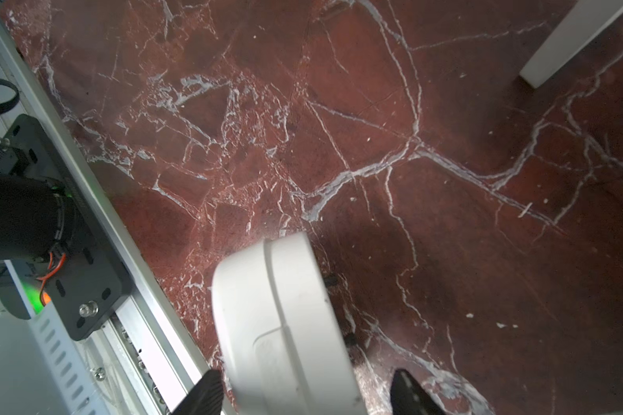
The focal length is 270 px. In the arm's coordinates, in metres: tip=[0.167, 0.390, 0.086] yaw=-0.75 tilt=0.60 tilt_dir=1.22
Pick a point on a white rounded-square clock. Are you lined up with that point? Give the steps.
White rounded-square clock: at (286, 326)
Spot straight below the gripper: (306, 383)
Offset right in the picture ≈ -0.003 m
Offset up in the picture ≈ 0.022 m
Picture right, in the arm's axes = (cos(yaw), sin(yaw)) = (cos(-0.75), sin(-0.75)) = (0.732, -0.682)
Picture up, in the arm's axes = (-sin(yaw), cos(yaw)) = (0.682, 0.732)
Move = offset right × picture right + offset up × picture up = -0.003 × (0.732, -0.682) + 0.022 × (0.682, 0.732) = (0.013, 0.018) m
New position = tip + move = (0.167, 0.390) + (0.013, 0.018) = (0.180, 0.408) m
Distance to move = √(0.013² + 0.018²) = 0.022 m
Lined up (within 0.02 m)? 0.022 ≥ 0.02, so no
